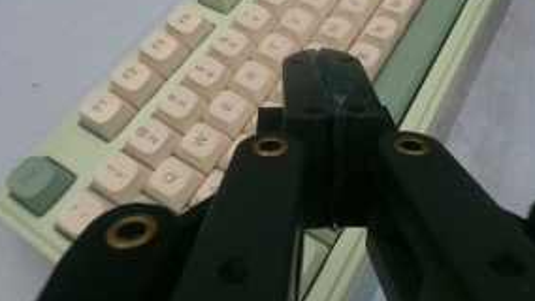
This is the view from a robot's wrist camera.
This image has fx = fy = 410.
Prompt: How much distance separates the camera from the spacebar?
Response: 0.178 m

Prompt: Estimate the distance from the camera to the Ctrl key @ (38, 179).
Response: 0.156 m

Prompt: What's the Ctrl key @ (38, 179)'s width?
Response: 0.019 m

